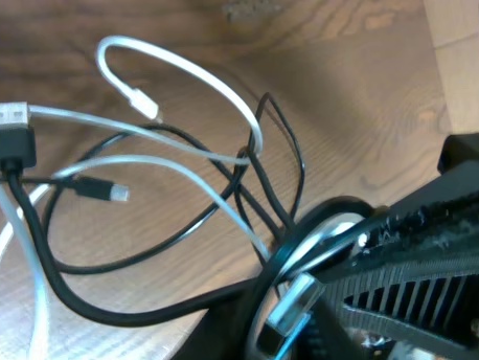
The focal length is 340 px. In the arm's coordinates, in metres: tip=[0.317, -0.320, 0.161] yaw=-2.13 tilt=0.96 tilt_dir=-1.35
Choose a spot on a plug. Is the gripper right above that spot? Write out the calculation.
Plug: pixel (7, 157)
Going straight down, the gripper lands at: (77, 270)
Gap right in the image ~ -0.052 m
Gap up in the image ~ 0.049 m
Image right, in the arm's axes = (cos(yaw), sin(yaw)) = (cos(-2.13), sin(-2.13)) = (-0.531, -0.848)
Image up, in the arm's axes = (-sin(yaw), cos(yaw)) = (0.848, -0.531)
Move = gap right * image right + gap up * image up = -0.052 * (-0.531, -0.848) + 0.049 * (0.848, -0.531) = (0.069, 0.018) m
New position = tip + move = (0.317, -0.320) + (0.069, 0.018) = (0.386, -0.302) m
Distance to move = sqrt(0.069**2 + 0.018**2) = 0.071 m
Lined up (within 0.02 m)? 0.071 >= 0.02, so no
